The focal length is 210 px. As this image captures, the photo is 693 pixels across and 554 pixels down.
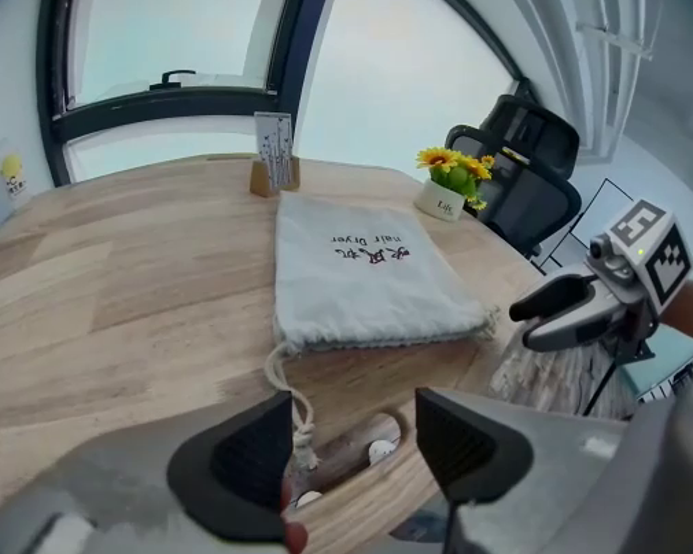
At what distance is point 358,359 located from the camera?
17.2 cm

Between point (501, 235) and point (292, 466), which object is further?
point (501, 235)

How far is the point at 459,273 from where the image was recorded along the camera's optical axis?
0.322m

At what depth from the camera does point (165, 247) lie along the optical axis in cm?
20.9

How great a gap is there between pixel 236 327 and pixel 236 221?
0.591 ft

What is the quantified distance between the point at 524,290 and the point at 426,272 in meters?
0.291

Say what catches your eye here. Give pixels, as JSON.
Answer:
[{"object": "dangling drawstring", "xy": [297, 412]}]

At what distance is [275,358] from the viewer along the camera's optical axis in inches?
6.01

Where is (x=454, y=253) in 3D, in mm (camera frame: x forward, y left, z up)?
(375, -210, 48)

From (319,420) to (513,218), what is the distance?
844 mm

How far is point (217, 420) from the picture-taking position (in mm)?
65

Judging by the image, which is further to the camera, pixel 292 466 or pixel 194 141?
pixel 194 141

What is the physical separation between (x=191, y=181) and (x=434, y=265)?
481 millimetres

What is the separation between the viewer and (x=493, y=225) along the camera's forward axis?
691 millimetres

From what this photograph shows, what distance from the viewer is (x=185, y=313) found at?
160mm

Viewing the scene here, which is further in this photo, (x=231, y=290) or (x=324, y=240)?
(x=324, y=240)

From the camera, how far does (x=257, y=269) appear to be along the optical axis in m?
0.220

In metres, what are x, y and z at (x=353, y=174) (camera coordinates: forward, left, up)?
(0.590, -0.020, 0.308)
